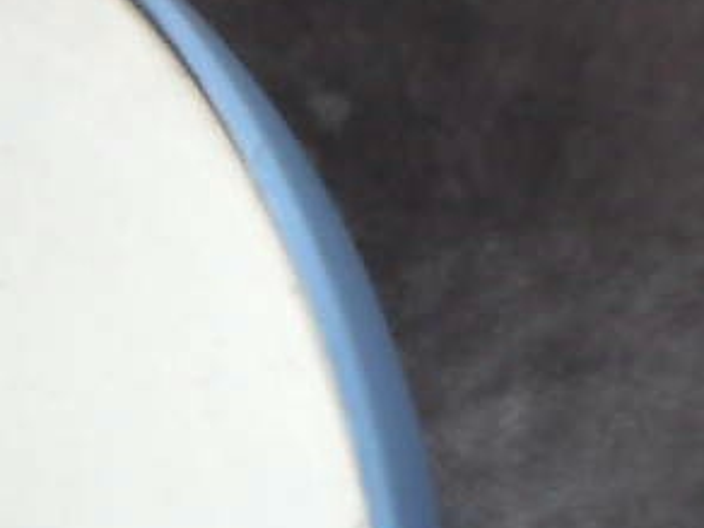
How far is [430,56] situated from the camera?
0.689 ft

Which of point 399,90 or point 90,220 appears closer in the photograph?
point 90,220

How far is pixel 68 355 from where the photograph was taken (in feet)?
0.531

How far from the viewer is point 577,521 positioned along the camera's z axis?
187 mm

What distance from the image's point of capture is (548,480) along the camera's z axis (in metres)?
0.190

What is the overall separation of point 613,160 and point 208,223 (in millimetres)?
80

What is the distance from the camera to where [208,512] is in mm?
146

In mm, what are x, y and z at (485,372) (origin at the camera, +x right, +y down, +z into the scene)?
(25, 20, 198)

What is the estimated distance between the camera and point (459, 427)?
199mm

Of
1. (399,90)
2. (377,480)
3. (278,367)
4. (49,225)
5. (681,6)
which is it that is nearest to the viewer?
(377,480)

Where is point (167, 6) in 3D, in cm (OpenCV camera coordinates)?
(-2.0, -2.8, 12.3)

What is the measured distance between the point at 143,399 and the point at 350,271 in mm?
55

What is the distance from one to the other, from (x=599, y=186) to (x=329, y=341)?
0.099 m

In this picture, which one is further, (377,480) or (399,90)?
(399,90)

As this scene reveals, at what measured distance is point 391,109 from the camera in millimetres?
213

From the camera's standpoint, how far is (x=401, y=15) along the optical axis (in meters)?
0.214

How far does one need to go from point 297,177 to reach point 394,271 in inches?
3.89

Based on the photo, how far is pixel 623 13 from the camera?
0.192 meters

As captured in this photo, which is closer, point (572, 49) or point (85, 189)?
point (85, 189)

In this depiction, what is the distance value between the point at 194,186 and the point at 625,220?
0.264 feet

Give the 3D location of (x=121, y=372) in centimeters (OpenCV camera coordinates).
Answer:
(-3.3, 1.5, 15.6)

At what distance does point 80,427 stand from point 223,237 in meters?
0.040

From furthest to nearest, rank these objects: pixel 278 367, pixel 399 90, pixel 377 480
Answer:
pixel 399 90 → pixel 278 367 → pixel 377 480
